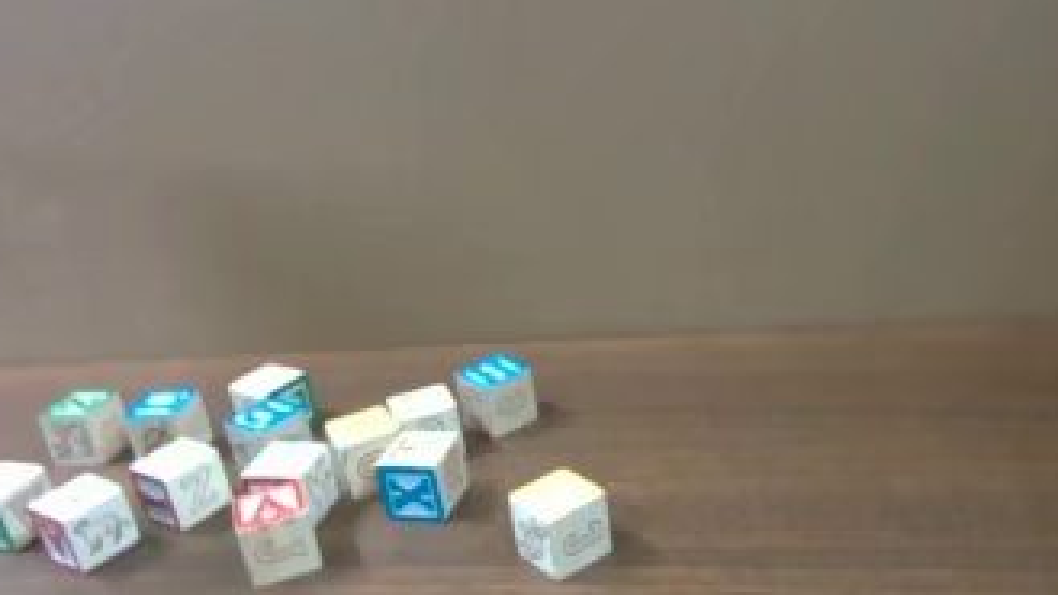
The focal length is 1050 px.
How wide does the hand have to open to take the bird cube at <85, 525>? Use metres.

Somewhere near 0.036 m.

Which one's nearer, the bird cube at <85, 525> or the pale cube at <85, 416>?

The bird cube, I think.

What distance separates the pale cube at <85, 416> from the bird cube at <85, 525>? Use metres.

About 0.104 m apart.

